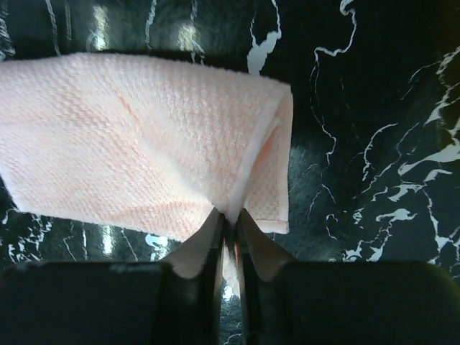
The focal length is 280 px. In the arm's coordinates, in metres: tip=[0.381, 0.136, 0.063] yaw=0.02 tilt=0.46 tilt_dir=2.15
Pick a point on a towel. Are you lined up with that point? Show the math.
Towel: at (138, 143)
Going straight down, the gripper lands at: (229, 212)
Offset right in the picture ~ -0.073 m
Offset up in the picture ~ 0.019 m
Picture right, in the arm's axes = (cos(yaw), sin(yaw)) = (cos(0.02), sin(0.02)) = (1.000, 0.020)
Picture up, in the arm's axes = (-sin(yaw), cos(yaw)) = (-0.020, 1.000)
Move = offset right * picture right + offset up * picture up = -0.073 * (1.000, 0.020) + 0.019 * (-0.020, 1.000) = (-0.073, 0.018) m
Target = tip + move = (0.381, 0.136) + (-0.073, 0.018) = (0.308, 0.154) m
Distance to move = sqrt((-0.073)**2 + 0.018**2) = 0.075 m
Lined up (within 0.02 m)? 0.075 >= 0.02, so no
